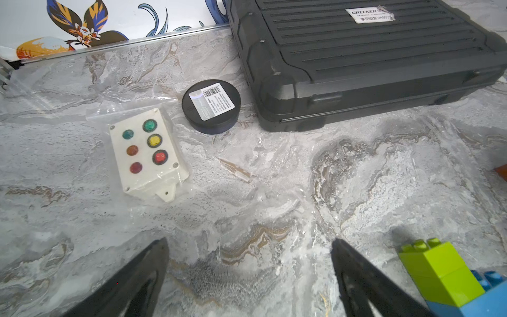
Input: Do you know how wide the black puck is? Use a full sentence.
Output: To fit around the black puck, the fingers should spread 3.2 in.
